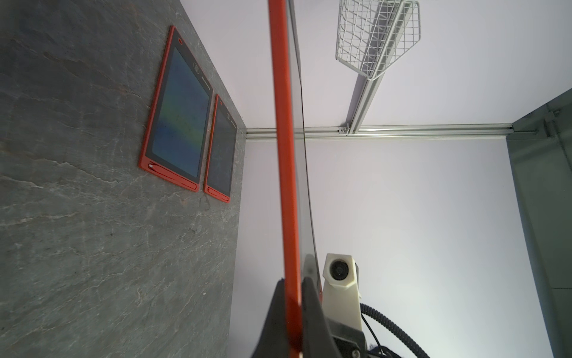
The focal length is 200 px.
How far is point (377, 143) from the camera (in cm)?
75.9
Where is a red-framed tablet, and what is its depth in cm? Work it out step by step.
Position in the image: (175, 134)
Edges: (167, 180), (194, 57)
Span in the image = √((194 - 167)² + (180 - 57)²) = 126 px
Physical span ≈ 22.4 cm
Depth = focal length · physical span / span in the image = 200 · 22.4 / 126 = 35.6 cm
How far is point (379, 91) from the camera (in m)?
0.568
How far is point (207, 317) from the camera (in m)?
0.439
